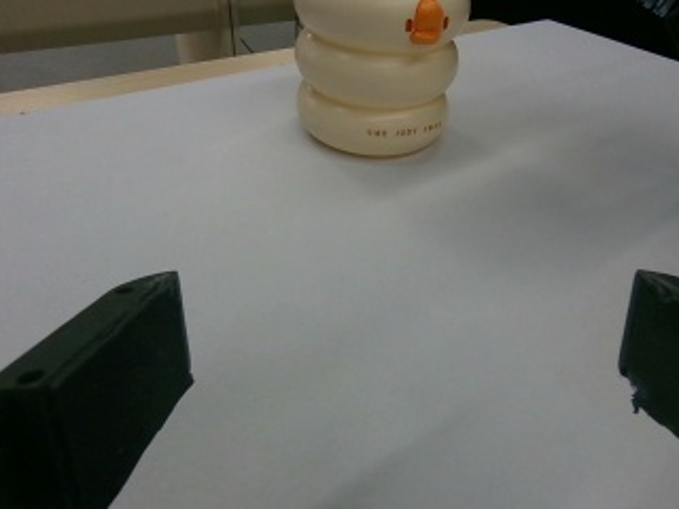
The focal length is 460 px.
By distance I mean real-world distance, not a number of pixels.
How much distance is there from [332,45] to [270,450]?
8.49 inches

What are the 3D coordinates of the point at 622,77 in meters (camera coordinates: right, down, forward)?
(0.279, -0.175, 0.435)

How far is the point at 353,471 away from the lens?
0.15 m

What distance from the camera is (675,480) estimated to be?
5.87 inches

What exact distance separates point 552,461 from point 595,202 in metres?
0.18

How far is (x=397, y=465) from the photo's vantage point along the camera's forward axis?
15.1 centimetres

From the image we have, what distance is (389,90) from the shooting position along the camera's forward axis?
10.39 inches

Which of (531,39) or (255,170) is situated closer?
(255,170)

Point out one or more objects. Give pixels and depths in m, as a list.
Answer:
- cup [374, 81]: 0.262 m

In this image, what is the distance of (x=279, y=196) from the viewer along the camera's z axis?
263mm

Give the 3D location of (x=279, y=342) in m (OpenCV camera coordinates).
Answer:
(-0.024, 0.035, 0.187)

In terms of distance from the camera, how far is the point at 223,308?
200 millimetres

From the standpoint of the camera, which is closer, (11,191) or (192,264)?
(192,264)

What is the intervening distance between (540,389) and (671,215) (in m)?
0.17

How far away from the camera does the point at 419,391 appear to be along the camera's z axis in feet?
0.57

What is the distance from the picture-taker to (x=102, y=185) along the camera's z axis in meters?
0.26

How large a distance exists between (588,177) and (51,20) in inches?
62.33

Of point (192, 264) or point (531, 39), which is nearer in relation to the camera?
point (192, 264)
